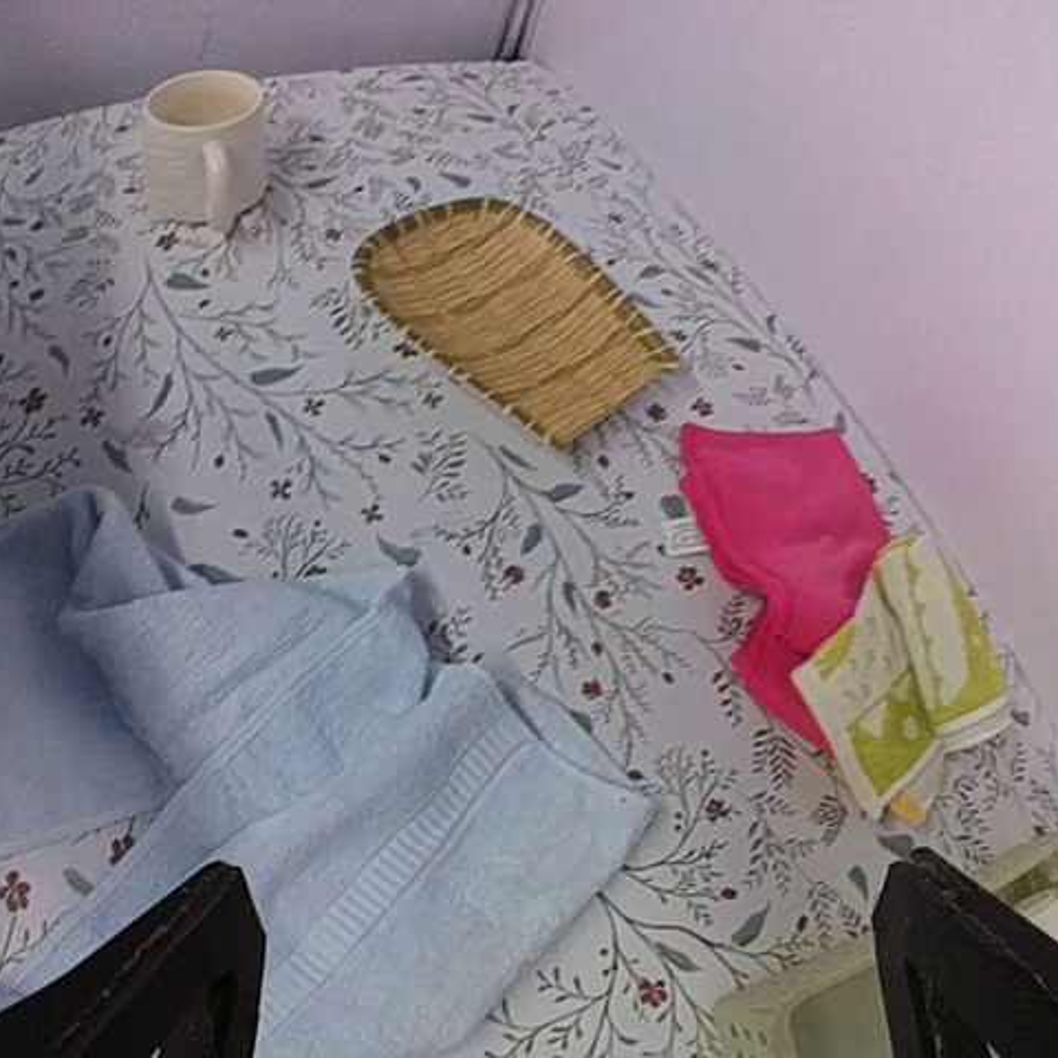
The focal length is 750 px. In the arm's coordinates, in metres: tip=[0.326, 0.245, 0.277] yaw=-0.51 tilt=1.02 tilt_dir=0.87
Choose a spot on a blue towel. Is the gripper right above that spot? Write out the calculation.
Blue towel: pixel (419, 816)
Spot straight below the gripper: (404, 926)
Offset right in the picture ≈ 0.006 m
Offset up in the picture ≈ 0.054 m
Picture right, in the arm's axes = (cos(yaw), sin(yaw)) = (cos(-0.51), sin(-0.51)) = (0.873, -0.488)
Picture up, in the arm's axes = (-sin(yaw), cos(yaw)) = (0.488, 0.873)
Move = offset right × picture right + offset up × picture up = 0.006 × (0.873, -0.488) + 0.054 × (0.488, 0.873) = (0.032, 0.044) m
New position = tip + move = (0.326, 0.245) + (0.032, 0.044) = (0.358, 0.289) m
Distance to move = √(0.032² + 0.044²) = 0.054 m
Lined up (within 0.02 m)? 0.054 ≥ 0.02, so no
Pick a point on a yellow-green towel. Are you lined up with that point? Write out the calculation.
Yellow-green towel: pixel (904, 684)
Spot straight below the gripper: (404, 926)
Offset right in the picture ≈ 0.284 m
Offset up in the picture ≈ 0.127 m
Picture right, in the arm's axes = (cos(yaw), sin(yaw)) = (cos(-0.51), sin(-0.51)) = (0.873, -0.488)
Picture up, in the arm's axes = (-sin(yaw), cos(yaw)) = (0.488, 0.873)
Move = offset right × picture right + offset up × picture up = 0.284 × (0.873, -0.488) + 0.127 × (0.488, 0.873) = (0.310, -0.028) m
New position = tip + move = (0.326, 0.245) + (0.310, -0.028) = (0.636, 0.217) m
Distance to move = √(0.310² + (-0.028)²) = 0.311 m
Lined up (within 0.02 m)? 0.311 ≥ 0.02, so no
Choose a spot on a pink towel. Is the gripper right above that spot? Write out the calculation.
Pink towel: pixel (783, 501)
Spot straight below the gripper: (404, 926)
Offset right in the picture ≈ 0.225 m
Offset up in the picture ≈ 0.257 m
Picture right, in the arm's axes = (cos(yaw), sin(yaw)) = (cos(-0.51), sin(-0.51)) = (0.873, -0.488)
Picture up, in the arm's axes = (-sin(yaw), cos(yaw)) = (0.488, 0.873)
Move = offset right × picture right + offset up × picture up = 0.225 × (0.873, -0.488) + 0.257 × (0.488, 0.873) = (0.322, 0.115) m
New position = tip + move = (0.326, 0.245) + (0.322, 0.115) = (0.648, 0.360) m
Distance to move = √(0.322² + 0.115²) = 0.342 m
Lined up (within 0.02 m)? 0.342 ≥ 0.02, so no
